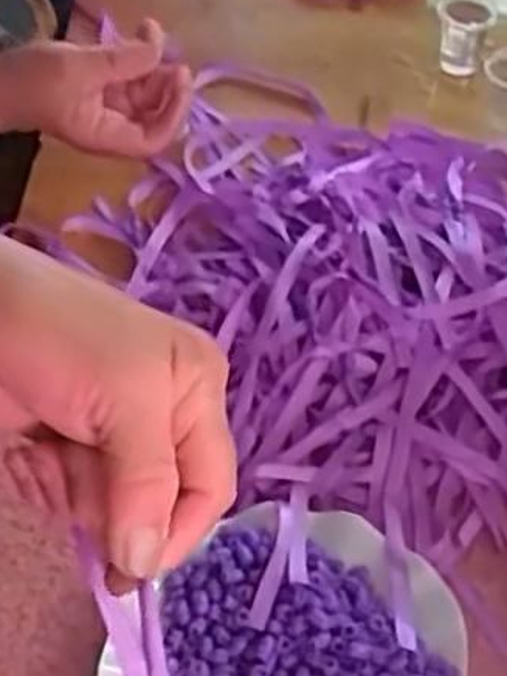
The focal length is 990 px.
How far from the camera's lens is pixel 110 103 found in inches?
26.26

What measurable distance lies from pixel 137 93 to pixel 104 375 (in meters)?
0.381

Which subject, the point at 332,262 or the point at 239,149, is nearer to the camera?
the point at 332,262

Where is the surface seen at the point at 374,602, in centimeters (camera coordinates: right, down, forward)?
(6.5, 14.4, 52.4)

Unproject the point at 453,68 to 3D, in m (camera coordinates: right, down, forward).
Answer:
(0.189, -0.251, 0.942)

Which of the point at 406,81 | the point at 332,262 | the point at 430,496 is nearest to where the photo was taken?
the point at 430,496

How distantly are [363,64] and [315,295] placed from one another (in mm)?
393

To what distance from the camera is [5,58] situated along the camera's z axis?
0.658 metres

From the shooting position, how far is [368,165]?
2.491ft

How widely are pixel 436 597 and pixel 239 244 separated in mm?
309

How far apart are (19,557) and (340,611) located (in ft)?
0.616

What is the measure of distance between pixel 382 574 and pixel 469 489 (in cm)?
9.0

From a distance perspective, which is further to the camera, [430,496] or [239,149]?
[239,149]

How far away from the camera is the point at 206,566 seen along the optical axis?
1.740 ft

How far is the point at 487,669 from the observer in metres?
0.522

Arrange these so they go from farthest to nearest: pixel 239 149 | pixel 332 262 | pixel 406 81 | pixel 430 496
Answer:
1. pixel 406 81
2. pixel 239 149
3. pixel 332 262
4. pixel 430 496

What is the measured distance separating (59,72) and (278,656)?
1.223ft

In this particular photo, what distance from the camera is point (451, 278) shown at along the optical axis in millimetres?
655

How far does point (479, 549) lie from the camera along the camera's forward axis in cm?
56.9

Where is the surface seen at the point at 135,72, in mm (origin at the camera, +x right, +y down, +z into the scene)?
(-72, -166, 657)

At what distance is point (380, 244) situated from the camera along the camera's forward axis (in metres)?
0.668

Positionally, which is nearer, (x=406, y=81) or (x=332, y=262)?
(x=332, y=262)

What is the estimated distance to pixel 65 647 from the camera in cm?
52.8
